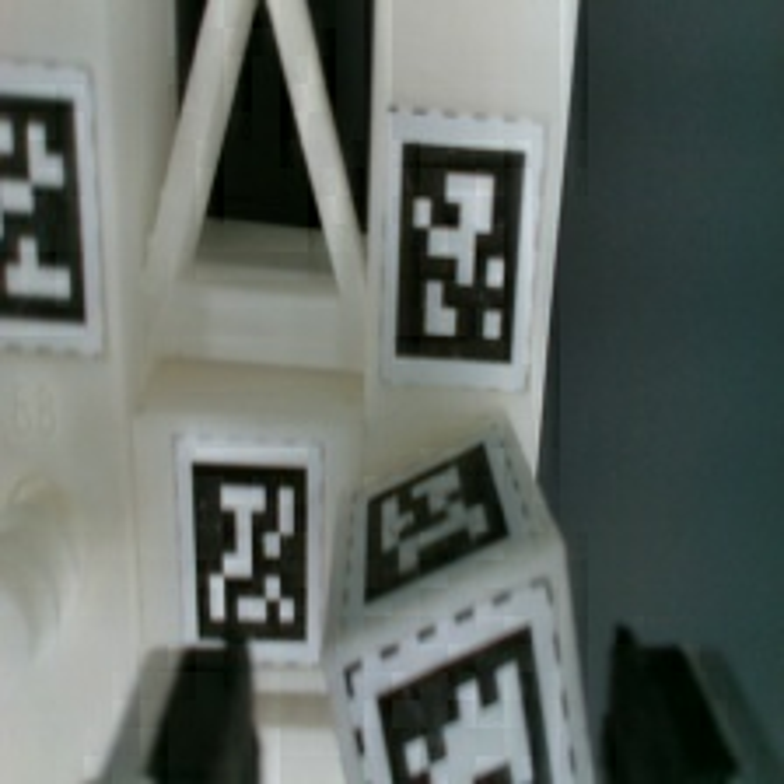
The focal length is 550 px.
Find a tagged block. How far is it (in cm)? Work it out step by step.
Position in the image: (449, 656)
Edge pixels: (330, 632), (569, 603)
Size in pixels = √((569 - 330)² + (632 - 603)²) = 241 px
Actual size ≈ 3.1 cm
Depth = focal length · actual size / size in pixels = 550 · 3.1 / 241 = 7.1 cm
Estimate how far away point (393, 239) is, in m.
0.092
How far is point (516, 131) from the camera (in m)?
0.090
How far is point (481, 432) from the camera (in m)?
0.096
